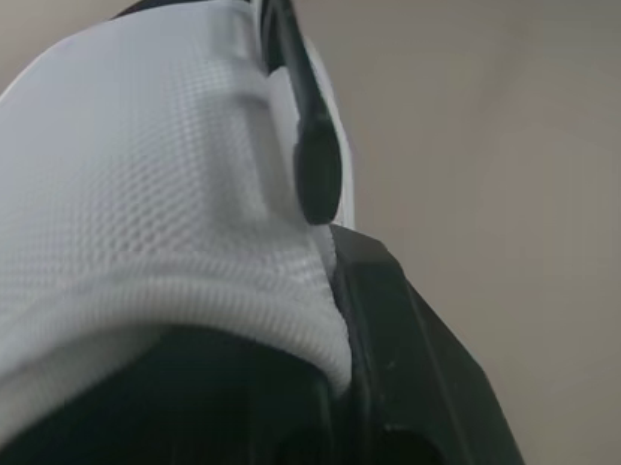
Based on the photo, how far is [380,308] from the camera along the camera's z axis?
66 mm

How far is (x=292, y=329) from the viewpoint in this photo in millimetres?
62

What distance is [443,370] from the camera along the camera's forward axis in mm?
62

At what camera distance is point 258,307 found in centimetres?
6.2

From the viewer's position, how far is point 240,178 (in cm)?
7.1

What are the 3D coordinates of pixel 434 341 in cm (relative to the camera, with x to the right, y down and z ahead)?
(1.3, 1.2, 6.5)

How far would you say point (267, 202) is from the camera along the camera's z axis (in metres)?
0.07

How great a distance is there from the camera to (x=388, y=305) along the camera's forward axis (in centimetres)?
6.6

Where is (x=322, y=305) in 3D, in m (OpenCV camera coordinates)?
(0.001, 0.008, 0.064)

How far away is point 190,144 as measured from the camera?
75 mm

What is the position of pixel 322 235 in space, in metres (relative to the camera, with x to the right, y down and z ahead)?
(0.001, 0.000, 0.069)

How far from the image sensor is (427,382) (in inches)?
2.40

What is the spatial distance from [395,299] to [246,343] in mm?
18
